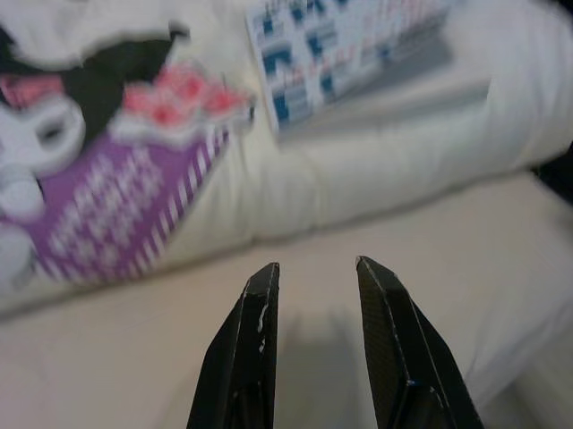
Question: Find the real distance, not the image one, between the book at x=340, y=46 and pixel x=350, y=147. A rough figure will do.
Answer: 8 centimeters

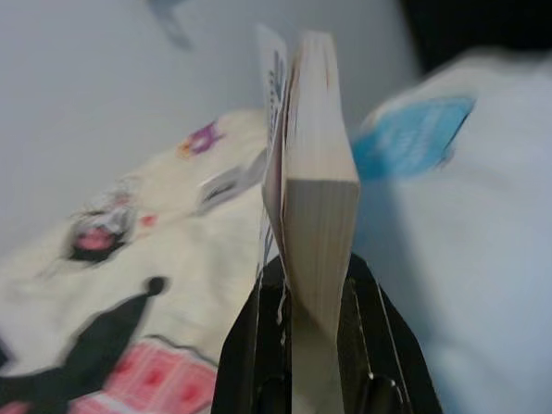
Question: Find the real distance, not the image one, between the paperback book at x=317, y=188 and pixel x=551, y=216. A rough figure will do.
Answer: 12 centimeters

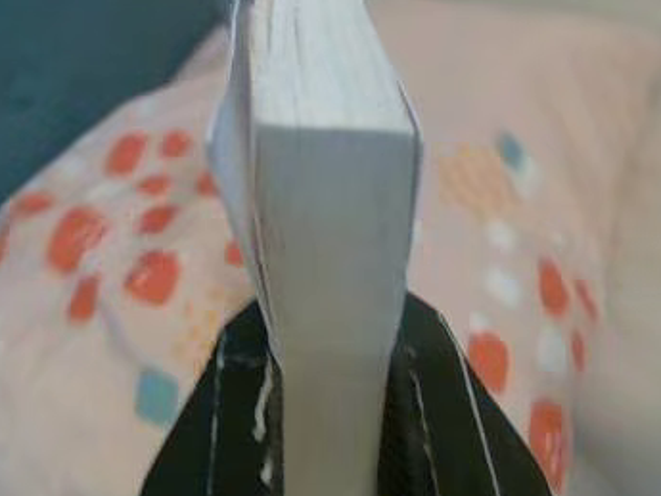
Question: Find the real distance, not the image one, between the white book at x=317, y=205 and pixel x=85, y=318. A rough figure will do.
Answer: 38 centimeters

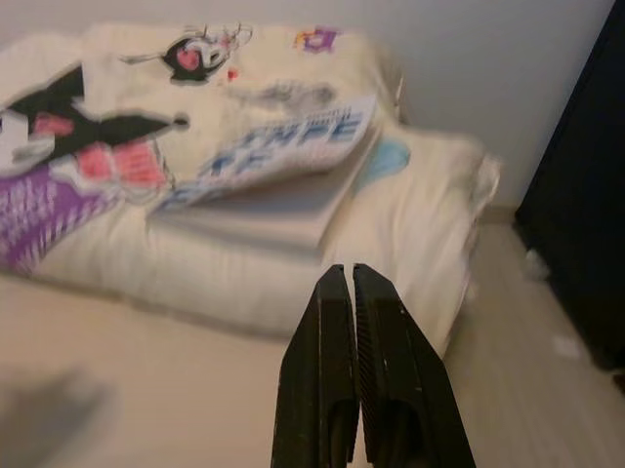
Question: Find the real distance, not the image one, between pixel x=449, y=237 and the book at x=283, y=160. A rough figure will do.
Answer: 15 centimeters

